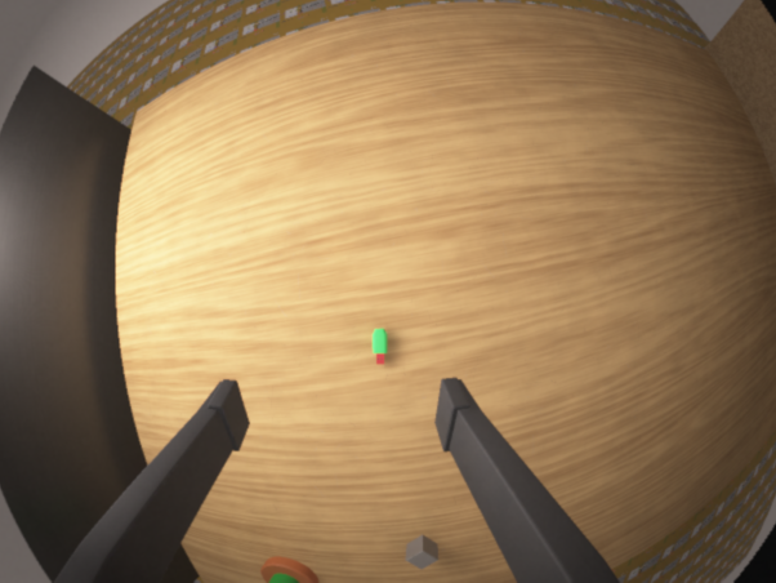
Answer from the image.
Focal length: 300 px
How far forward along the gripper's axis does the plug at (379, 345) sit relative to the gripper's fingertips, in m?

0.170 metres.

How far forward along the gripper's axis does the block at (422, 552) sit relative to the gripper's fingertips, in m?

0.037 metres.

How far forward along the gripper's axis does the point at (566, 497) sit relative to the gripper's fingertips, in m?

0.051 metres.

How far forward along the gripper's axis does the point at (203, 212) sit relative to the gripper's fingertips, in m?

0.290 metres.

How far forward along the gripper's axis does the point at (659, 275) sit relative to the gripper's fingertips, in m?

0.143 metres.

My camera shows the block at (422, 552); should I move up or down in this frame to point straight at it?

Down.

